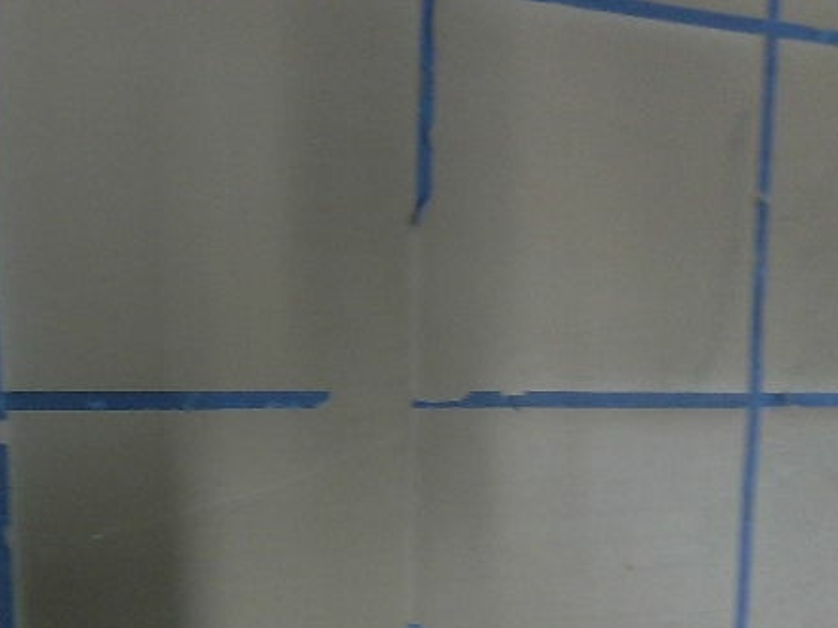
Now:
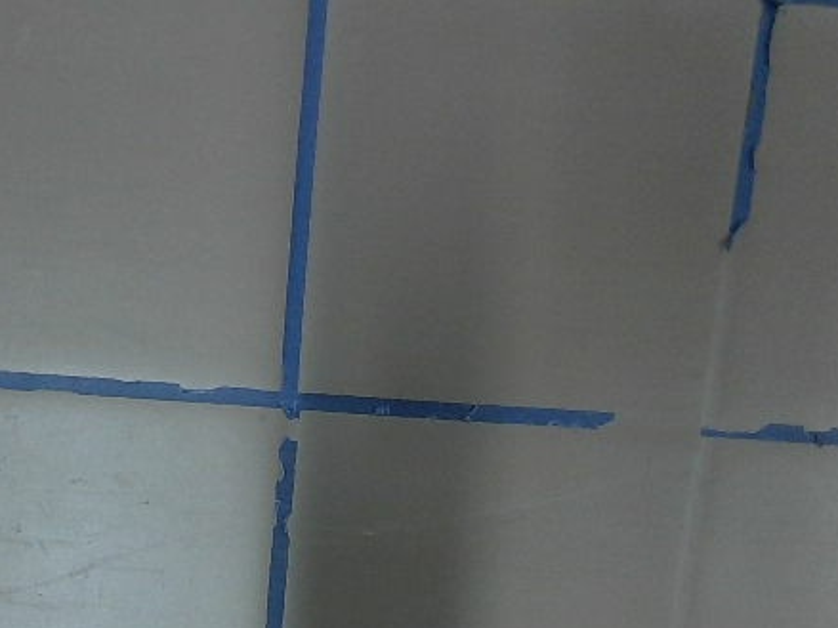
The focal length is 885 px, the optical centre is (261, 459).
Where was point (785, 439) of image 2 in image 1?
[487, 403]
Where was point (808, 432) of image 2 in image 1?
[505, 396]
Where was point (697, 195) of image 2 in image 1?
[384, 173]
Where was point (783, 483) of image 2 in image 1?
[490, 445]
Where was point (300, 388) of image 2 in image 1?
[3, 387]
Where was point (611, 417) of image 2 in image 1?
[327, 395]
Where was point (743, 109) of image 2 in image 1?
[417, 90]
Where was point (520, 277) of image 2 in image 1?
[223, 260]
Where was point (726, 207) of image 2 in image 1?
[411, 184]
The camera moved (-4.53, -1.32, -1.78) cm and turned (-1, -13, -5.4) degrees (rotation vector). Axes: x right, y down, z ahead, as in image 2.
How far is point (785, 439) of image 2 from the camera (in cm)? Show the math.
In image 1: (487, 403)
Lens distortion: small
Corrected for the turn = (487, 403) rotated by (1, 13, 5.4) degrees = (724, 415)
Parallax in x = 724 − 785 = -61 px
Pixels from centre = 724 − 261 = 463 px
Depth = (focal length × move right − pixels from centre × move ahead) ÷ parallax = (885 × (-4.53) − 463 × (-1.78)) ÷ (-61) = (-4009.05 − (-824.14)) ÷ (-61) = -3184.91 ÷ (-61) = 52.2 cm
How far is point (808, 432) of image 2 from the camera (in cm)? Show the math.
In image 1: (505, 396)
Lens distortion: small
Corrected for the turn = (505, 396) rotated by (1, 13, 5.4) degrees = (746, 409)
Parallax in x = 746 − 808 = -62 px
Pixels from centre = 746 − 261 = 485 px
Depth = (focal length × move right − pixels from centre × move ahead) ÷ parallax = (885 × (-4.53) − 485 × (-1.78)) ÷ (-62) = (-4009.05 − (-863.3)) ÷ (-62) = -3145.75 ÷ (-62) = 50.7 cm
